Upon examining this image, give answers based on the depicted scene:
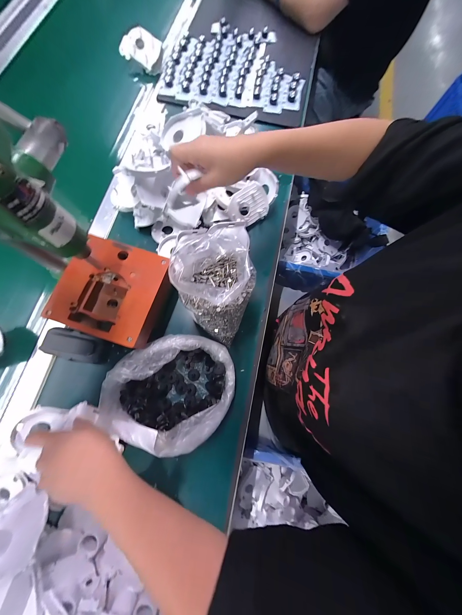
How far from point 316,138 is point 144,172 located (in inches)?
10.56

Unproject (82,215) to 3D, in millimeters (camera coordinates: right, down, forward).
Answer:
(-651, -402, 902)

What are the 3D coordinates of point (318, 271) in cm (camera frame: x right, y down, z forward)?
(24.8, -10.4, 58.5)

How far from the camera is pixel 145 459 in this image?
32.2 cm

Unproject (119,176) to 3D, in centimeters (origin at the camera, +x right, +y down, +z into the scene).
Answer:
(-22.4, -26.3, 41.3)

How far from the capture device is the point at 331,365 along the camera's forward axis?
0.725ft

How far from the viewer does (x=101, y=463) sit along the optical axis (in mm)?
231

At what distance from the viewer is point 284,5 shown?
0.597m

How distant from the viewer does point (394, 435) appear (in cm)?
17.1

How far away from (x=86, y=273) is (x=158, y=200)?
17.8 centimetres

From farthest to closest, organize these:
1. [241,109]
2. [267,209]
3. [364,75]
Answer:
[364,75] > [241,109] > [267,209]

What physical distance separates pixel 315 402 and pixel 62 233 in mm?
308

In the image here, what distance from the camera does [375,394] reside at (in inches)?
7.58

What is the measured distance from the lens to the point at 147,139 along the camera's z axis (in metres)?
0.430

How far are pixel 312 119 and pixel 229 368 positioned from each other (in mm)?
1007

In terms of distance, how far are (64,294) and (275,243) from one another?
0.393m

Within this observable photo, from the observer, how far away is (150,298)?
325 millimetres

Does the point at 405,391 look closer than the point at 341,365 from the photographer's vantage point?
Yes

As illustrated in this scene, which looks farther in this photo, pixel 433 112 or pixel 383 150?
pixel 433 112

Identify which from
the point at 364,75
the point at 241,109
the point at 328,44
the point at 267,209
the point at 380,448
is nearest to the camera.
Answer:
the point at 380,448

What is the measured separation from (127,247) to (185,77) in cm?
51.0

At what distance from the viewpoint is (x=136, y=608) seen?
255mm

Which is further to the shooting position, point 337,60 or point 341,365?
point 337,60
